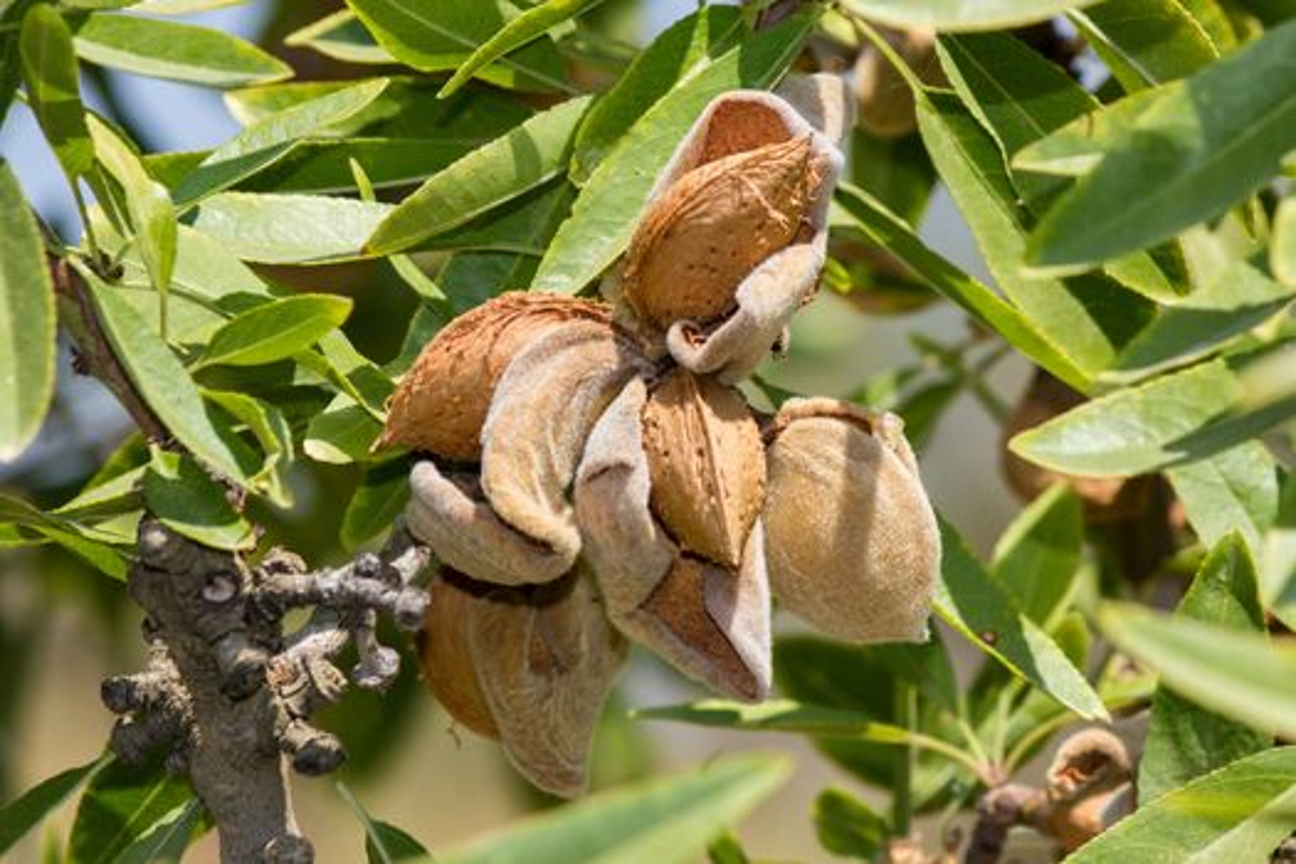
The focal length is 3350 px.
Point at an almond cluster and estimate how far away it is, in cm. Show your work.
Position in the image: (655, 457)
Opposite edges: (512, 759), (838, 87)
Size in the image = sqrt((838 - 512)**2 + (759 - 87)**2) = 747 px
Actual size ~ 10.8 cm
Depth = focal length * actual size / size in the image = 3350 * 10.8 / 747 = 48.4 cm
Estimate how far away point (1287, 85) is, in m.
0.432
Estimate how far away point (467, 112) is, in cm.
58.1
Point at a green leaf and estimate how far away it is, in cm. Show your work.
Position in the image: (1005, 243)
Opposite edges: (919, 99), (1109, 364)
Size in the image = sqrt((1109 - 919)**2 + (364 - 99)**2) = 326 px
Actual size ~ 5.0 cm
Depth = focal length * actual size / size in the image = 3350 * 5.0 / 326 = 51.4 cm
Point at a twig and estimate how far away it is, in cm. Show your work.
Position in the image: (99, 346)
Opposite edges: (50, 257), (154, 440)
Size in the image = sqrt((154 - 50)**2 + (440 - 257)**2) = 210 px
Actual size ~ 3.0 cm
Depth = focal length * actual size / size in the image = 3350 * 3.0 / 210 = 47.9 cm
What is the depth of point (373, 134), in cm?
57.3
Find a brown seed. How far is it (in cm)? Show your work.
Position in the image: (850, 524)
Opposite edges: (813, 401), (882, 640)
Size in the image = sqrt((882 - 813)**2 + (640 - 401)**2) = 249 px
Actual size ~ 3.6 cm
Depth = focal length * actual size / size in the image = 3350 * 3.6 / 249 = 48.4 cm
